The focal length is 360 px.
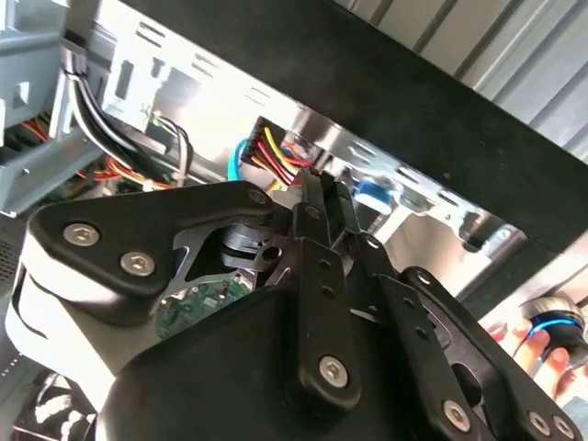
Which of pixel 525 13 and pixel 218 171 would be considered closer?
pixel 525 13

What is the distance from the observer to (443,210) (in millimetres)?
171

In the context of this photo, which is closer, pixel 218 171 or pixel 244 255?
pixel 244 255

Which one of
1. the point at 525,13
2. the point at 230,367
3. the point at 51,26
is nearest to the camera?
the point at 230,367

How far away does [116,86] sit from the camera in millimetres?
251

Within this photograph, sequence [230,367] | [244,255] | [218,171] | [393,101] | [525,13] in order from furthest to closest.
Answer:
1. [218,171]
2. [525,13]
3. [393,101]
4. [244,255]
5. [230,367]

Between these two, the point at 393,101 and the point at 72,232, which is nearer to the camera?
the point at 72,232

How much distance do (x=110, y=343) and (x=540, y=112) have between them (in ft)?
1.141

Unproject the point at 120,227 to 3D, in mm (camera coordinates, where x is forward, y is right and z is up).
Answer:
(79, -37, -2)

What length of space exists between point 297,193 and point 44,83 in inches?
9.17

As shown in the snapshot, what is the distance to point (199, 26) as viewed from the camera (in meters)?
0.126

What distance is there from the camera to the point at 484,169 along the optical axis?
0.471 ft

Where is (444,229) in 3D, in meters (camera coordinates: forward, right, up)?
(0.242, 0.101, -0.007)

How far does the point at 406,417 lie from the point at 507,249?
12.5 centimetres

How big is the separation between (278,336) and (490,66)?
0.295 meters

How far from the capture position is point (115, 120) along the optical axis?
0.273 m

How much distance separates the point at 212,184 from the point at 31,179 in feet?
0.562

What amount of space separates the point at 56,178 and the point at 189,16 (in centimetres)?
17.2

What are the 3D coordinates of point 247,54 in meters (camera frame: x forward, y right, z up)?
(0.129, -0.016, 0.058)

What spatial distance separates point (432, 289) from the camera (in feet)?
0.381

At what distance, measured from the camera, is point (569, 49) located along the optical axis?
0.271 meters

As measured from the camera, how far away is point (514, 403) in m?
0.083

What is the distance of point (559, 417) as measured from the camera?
8.4 centimetres
